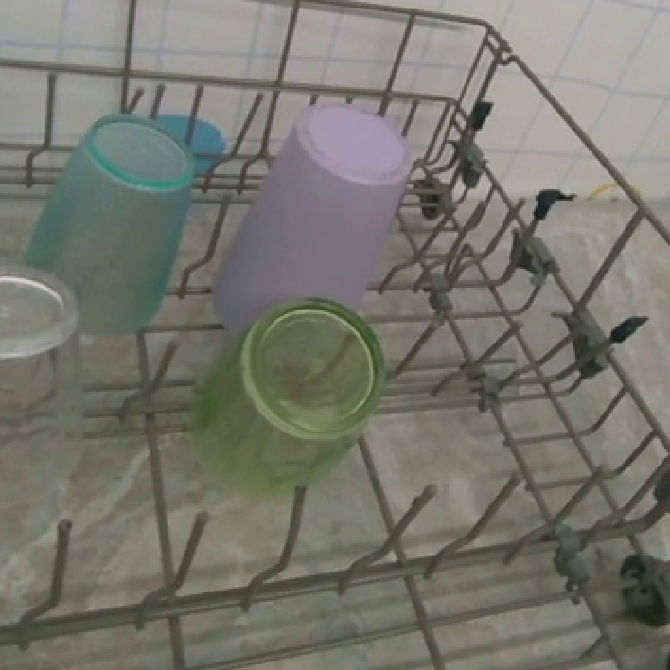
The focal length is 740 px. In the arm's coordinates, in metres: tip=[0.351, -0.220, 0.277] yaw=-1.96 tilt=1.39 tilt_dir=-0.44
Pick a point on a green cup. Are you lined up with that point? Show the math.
Green cup: at (290, 394)
Spot straight below the gripper: below the picture
Gap right in the picture: about 0.019 m
Gap up in the picture: about 0.153 m
Picture right, in the arm's axes = (cos(yaw), sin(yaw)) = (cos(-1.96), sin(-1.96)) = (-0.379, -0.925)
Picture up, in the arm's axes = (-sin(yaw), cos(yaw)) = (0.925, -0.379)
Move = gap right * picture right + gap up * picture up = 0.019 * (-0.379, -0.925) + 0.153 * (0.925, -0.379) = (0.134, -0.076) m
Target = tip + move = (0.351, -0.220) + (0.134, -0.076) = (0.485, -0.296) m
Distance to move = sqrt(0.134^2 + (-0.076)^2) = 0.154 m
Lined up (within 0.02 m)? 0.154 >= 0.02, so no
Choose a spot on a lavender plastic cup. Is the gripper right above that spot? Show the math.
Lavender plastic cup: at (311, 237)
Spot straight below the gripper: below the picture
Gap right in the picture: about 0.021 m
Gap up in the picture: about 0.232 m
Picture right, in the arm's axes = (cos(yaw), sin(yaw)) = (cos(-1.96), sin(-1.96)) = (-0.379, -0.925)
Picture up, in the arm's axes = (-sin(yaw), cos(yaw)) = (0.925, -0.379)
Move = gap right * picture right + gap up * picture up = 0.021 * (-0.379, -0.925) + 0.232 * (0.925, -0.379) = (0.207, -0.107) m
Target = tip + move = (0.351, -0.220) + (0.207, -0.107) = (0.558, -0.327) m
Distance to move = sqrt(0.207^2 + (-0.107)^2) = 0.233 m
Lined up (within 0.02 m)? 0.233 >= 0.02, so no
